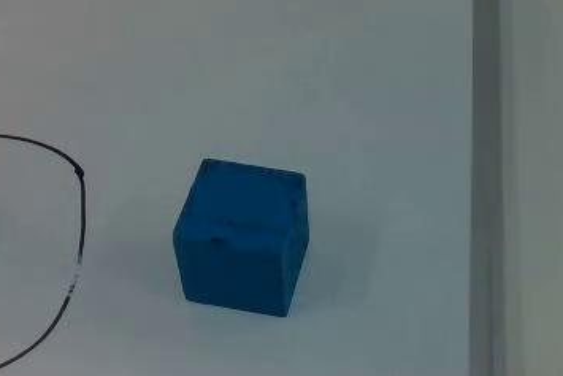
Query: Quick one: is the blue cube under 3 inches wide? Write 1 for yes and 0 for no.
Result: 1
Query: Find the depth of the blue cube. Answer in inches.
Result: 16.7
